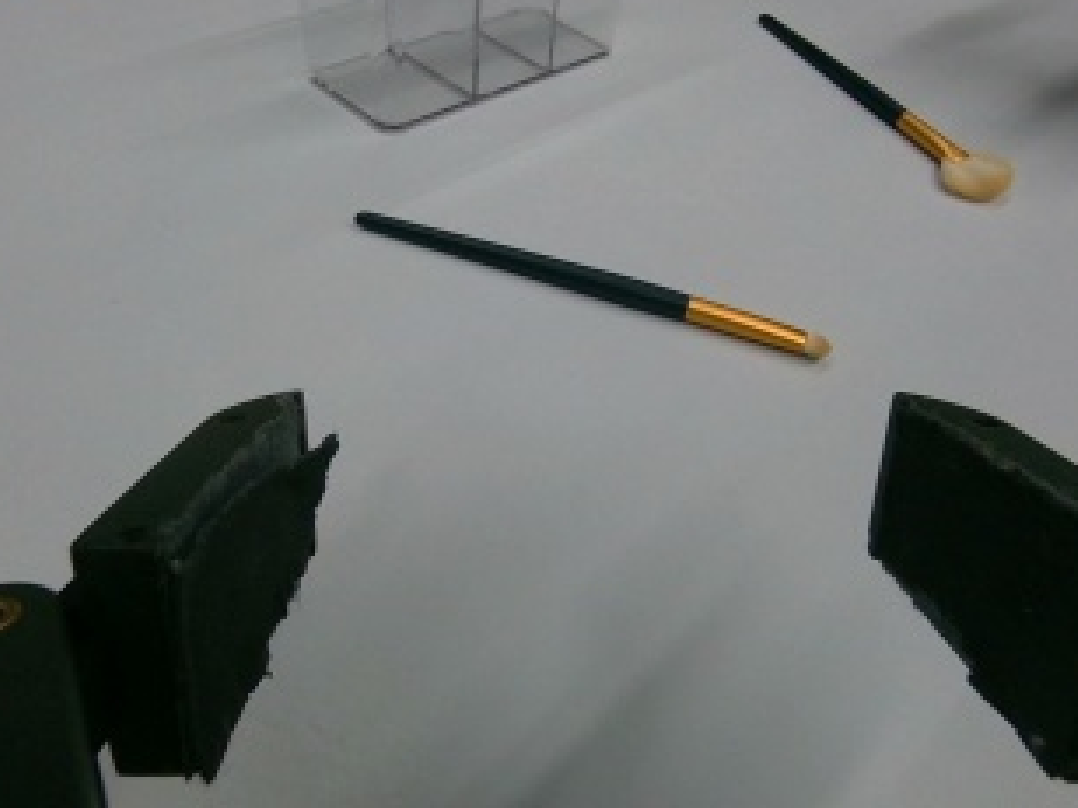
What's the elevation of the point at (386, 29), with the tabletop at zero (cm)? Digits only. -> 3.8
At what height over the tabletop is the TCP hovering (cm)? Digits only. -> 6.7
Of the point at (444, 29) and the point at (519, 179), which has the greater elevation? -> point at (444, 29)
